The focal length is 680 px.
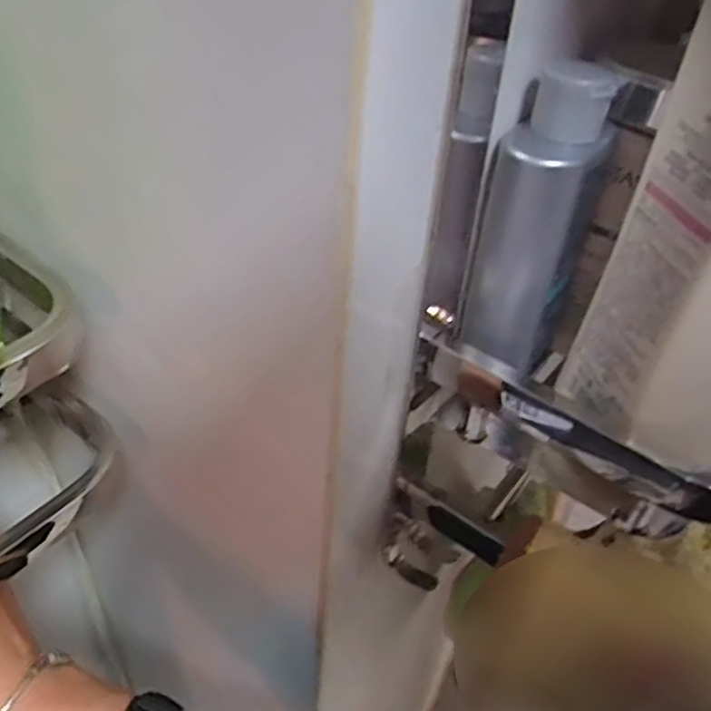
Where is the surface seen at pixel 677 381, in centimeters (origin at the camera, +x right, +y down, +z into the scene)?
(12.2, 1.0, 25.9)

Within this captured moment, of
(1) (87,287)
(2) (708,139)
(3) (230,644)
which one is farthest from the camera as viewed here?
(3) (230,644)

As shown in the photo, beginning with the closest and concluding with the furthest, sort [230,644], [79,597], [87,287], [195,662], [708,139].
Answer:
1. [708,139]
2. [87,287]
3. [230,644]
4. [195,662]
5. [79,597]

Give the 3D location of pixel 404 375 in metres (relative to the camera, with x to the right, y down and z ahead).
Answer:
(0.021, 0.009, 0.287)

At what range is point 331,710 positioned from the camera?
94.2 centimetres

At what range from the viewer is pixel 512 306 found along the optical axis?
0.294 meters

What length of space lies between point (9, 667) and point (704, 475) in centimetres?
34.3

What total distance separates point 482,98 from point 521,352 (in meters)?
0.108

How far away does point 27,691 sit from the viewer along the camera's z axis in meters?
0.351

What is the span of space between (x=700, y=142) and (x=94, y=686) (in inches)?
15.15

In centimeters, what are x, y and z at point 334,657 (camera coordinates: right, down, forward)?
(-2.9, 41.1, 92.6)

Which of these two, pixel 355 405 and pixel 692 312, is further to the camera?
pixel 355 405

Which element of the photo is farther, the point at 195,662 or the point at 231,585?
the point at 195,662

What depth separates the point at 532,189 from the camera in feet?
0.848

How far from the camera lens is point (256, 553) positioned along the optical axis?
0.370 m

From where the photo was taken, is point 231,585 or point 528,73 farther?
point 231,585

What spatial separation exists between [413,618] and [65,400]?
0.627 meters

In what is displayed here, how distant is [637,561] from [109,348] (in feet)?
0.904

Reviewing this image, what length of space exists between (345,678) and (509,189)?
0.840 meters

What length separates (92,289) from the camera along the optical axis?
33.0 cm

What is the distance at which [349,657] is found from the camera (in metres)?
0.922

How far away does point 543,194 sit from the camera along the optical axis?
0.260 m

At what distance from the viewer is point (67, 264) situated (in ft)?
1.084
